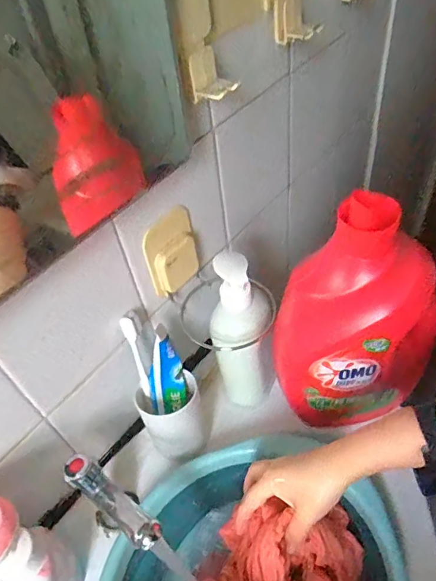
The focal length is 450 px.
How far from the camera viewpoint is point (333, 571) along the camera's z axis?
423 mm

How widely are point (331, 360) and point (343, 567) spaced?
215 millimetres

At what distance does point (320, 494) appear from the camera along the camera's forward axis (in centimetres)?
38.1

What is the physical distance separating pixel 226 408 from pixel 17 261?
1.106 ft

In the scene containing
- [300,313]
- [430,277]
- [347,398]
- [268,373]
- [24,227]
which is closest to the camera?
[430,277]

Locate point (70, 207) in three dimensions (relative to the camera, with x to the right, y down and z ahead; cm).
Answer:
(-17.1, -9.4, 57.4)

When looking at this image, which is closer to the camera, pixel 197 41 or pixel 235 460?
pixel 197 41

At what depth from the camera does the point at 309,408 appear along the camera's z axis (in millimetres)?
520

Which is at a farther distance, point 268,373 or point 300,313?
point 268,373

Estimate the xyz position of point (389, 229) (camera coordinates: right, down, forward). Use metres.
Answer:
(0.143, -0.050, 0.374)

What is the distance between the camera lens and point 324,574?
16.59 inches

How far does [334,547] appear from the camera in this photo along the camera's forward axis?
16.40 inches

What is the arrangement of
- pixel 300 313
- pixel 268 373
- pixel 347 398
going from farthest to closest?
pixel 268 373 > pixel 347 398 > pixel 300 313

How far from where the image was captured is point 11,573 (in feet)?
1.29

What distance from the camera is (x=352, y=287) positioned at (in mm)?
390

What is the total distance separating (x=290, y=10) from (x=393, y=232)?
10.68 inches

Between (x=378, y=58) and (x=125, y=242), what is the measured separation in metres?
0.53

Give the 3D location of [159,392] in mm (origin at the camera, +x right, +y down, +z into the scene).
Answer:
(-67, 119, 521)

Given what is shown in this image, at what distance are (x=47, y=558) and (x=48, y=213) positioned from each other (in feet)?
1.39

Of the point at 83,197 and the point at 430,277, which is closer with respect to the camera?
the point at 430,277

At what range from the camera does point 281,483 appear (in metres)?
0.40

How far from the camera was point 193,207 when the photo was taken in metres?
0.53

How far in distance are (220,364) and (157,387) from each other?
10.0 centimetres
